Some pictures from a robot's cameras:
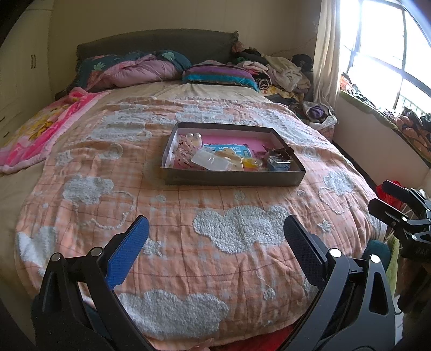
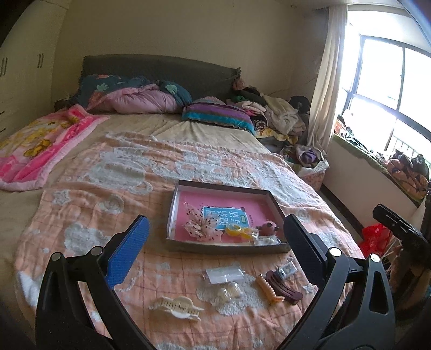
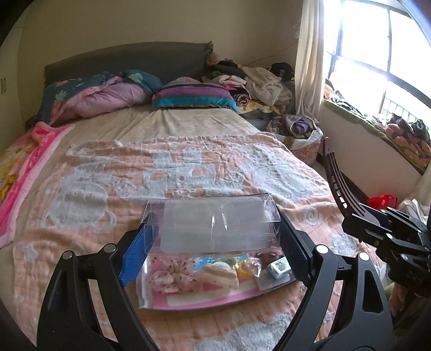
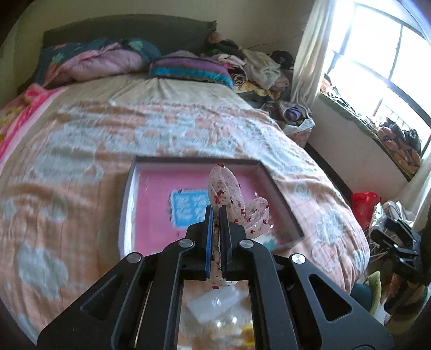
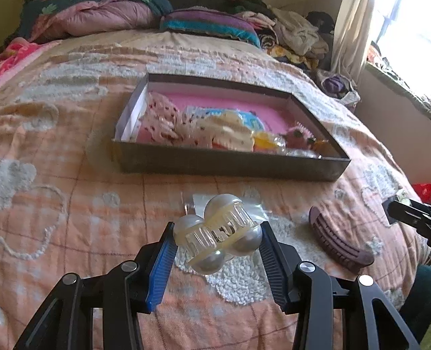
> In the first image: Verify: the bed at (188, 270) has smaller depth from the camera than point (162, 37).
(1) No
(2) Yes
(2)
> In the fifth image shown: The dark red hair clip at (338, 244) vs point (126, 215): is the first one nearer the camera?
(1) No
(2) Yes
(1)
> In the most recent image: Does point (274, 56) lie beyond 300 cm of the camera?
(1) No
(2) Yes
(1)
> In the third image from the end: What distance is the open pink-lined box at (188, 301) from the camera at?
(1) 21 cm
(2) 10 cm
(1)
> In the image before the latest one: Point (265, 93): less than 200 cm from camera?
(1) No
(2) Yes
(2)
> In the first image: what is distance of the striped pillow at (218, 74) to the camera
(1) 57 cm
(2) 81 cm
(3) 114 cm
(3)
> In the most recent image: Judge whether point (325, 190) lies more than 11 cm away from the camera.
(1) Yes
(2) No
(1)
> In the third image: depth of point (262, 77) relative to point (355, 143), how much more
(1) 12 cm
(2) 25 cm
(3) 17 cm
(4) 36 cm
(4)
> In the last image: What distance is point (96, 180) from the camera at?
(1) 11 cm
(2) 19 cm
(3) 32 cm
(2)
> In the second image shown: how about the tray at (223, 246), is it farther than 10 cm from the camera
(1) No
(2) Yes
(2)
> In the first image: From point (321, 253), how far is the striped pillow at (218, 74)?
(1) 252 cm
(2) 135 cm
(2)
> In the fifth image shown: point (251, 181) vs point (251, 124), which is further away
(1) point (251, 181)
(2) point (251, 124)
(2)
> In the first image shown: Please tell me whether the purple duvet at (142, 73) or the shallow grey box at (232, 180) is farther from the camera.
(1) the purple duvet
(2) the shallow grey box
(1)
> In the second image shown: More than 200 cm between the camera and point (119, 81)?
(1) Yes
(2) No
(2)
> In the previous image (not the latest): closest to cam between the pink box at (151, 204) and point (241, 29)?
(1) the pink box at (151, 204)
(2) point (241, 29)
(1)
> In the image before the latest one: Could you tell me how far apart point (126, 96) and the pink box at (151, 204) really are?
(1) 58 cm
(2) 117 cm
(1)
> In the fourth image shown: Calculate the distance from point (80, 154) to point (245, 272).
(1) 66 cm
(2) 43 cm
(2)
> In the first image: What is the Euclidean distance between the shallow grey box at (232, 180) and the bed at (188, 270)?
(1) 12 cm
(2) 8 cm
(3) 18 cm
(3)
